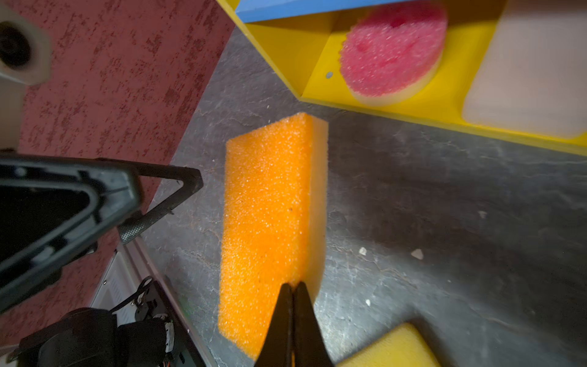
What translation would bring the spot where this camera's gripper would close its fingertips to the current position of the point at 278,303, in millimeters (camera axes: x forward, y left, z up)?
(-15, 3, 5)

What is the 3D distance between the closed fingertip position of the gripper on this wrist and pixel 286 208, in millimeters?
37

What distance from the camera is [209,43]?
0.538m

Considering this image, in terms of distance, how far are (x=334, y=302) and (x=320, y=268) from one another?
146mm

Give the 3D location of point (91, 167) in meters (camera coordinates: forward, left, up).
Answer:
(0.073, 0.070, 0.004)

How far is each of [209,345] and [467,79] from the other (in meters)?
0.421

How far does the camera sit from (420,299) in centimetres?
17.9

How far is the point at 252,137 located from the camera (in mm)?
125

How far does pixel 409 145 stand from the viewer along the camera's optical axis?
0.218 metres

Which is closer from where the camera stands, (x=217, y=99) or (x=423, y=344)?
(x=423, y=344)

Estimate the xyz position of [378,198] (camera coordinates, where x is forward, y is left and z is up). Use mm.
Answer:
(220, -95, -20)

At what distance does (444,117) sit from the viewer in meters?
0.196

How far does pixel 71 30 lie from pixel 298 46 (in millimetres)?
417

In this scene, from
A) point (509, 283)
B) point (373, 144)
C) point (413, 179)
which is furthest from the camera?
point (373, 144)

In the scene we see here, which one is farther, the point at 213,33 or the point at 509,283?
the point at 213,33

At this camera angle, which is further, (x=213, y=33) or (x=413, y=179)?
(x=213, y=33)

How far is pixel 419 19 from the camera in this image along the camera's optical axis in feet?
0.637

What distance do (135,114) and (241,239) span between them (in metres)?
0.503

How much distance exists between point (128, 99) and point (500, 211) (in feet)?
2.046

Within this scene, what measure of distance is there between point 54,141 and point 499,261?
2.167ft

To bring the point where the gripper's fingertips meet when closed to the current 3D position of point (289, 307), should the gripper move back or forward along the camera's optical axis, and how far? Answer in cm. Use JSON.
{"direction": "back", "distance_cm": 1.7}

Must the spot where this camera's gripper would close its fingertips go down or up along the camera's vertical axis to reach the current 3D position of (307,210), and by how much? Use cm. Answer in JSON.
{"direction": "up", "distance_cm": 3.7}

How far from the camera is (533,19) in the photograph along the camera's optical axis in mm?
157

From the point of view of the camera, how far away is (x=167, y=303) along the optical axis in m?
0.349

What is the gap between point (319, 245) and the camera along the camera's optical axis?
0.097 meters

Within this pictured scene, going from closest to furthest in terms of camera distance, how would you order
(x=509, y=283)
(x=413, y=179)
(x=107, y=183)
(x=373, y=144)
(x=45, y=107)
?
(x=107, y=183) → (x=509, y=283) → (x=413, y=179) → (x=373, y=144) → (x=45, y=107)

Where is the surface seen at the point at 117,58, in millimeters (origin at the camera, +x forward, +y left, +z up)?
(419, 350, 228)
